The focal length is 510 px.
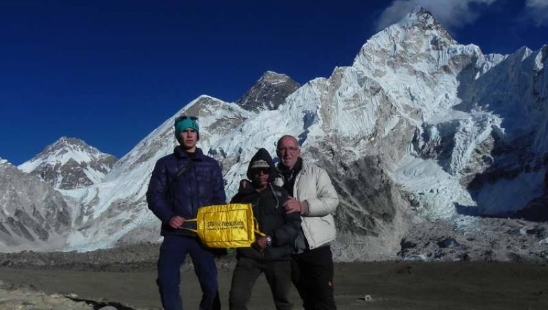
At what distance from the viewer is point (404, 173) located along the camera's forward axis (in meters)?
54.1

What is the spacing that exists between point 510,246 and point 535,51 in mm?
26496

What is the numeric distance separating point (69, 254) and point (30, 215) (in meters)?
16.0

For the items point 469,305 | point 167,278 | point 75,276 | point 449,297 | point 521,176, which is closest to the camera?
point 167,278

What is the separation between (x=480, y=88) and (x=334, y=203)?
188 feet

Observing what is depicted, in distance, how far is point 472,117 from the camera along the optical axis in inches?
2084

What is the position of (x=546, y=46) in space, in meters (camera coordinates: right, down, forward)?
(27.59, -11.01, 51.62)

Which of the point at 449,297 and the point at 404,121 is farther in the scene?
the point at 404,121

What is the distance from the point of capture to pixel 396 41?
213 feet

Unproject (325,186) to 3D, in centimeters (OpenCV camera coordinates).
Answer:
(56, 34, 546)

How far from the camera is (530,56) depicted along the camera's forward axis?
53.1 metres

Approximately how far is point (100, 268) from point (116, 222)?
1945 cm

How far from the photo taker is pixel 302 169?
18.2 feet

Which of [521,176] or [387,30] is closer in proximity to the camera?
[521,176]

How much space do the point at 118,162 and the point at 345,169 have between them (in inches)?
1497

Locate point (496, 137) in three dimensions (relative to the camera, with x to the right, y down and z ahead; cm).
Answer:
(2226, -171, 5094)

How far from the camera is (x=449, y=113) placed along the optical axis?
57375 mm

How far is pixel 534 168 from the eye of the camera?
4762cm

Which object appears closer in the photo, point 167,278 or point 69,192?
point 167,278

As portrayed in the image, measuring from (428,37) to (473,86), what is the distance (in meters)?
10.9

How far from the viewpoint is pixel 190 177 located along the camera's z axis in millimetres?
5535

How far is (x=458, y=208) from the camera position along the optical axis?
4766cm

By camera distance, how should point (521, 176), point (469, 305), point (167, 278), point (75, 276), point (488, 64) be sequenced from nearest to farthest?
1. point (167, 278)
2. point (469, 305)
3. point (75, 276)
4. point (521, 176)
5. point (488, 64)
